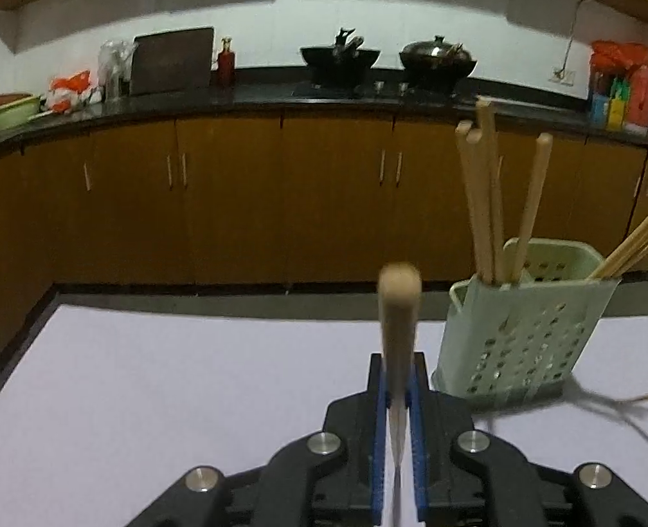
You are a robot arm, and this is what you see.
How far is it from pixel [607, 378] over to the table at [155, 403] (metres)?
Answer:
0.48
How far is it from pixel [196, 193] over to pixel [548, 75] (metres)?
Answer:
1.81
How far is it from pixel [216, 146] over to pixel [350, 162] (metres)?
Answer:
0.48
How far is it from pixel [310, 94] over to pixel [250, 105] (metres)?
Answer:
0.24
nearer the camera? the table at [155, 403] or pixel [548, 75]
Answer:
table at [155, 403]
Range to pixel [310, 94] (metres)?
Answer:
1.37
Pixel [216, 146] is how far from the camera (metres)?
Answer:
1.32
